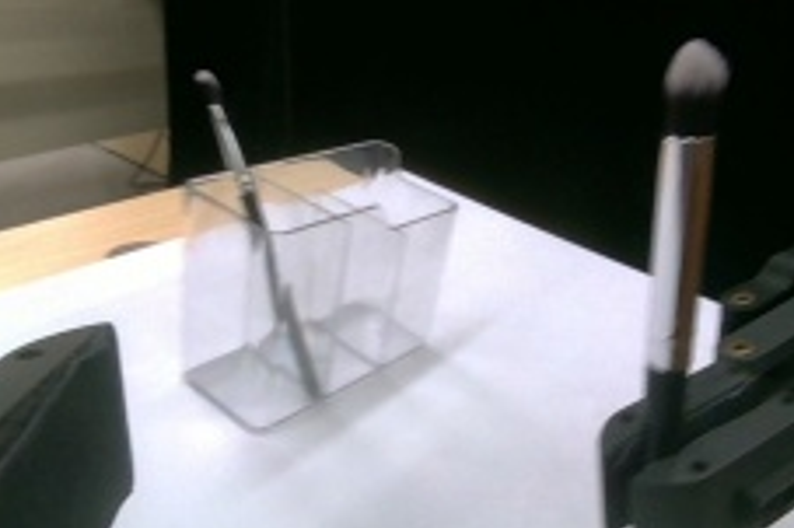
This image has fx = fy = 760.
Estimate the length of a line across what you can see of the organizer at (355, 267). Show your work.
Physical size: about 14.2 cm
Edge pixels: (272, 428), (333, 147)
Size in pixels = sqrt((333 - 272)^2 + (428 - 147)^2) = 288 px
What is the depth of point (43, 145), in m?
1.578
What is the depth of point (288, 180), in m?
0.362
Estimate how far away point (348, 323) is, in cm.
35.3
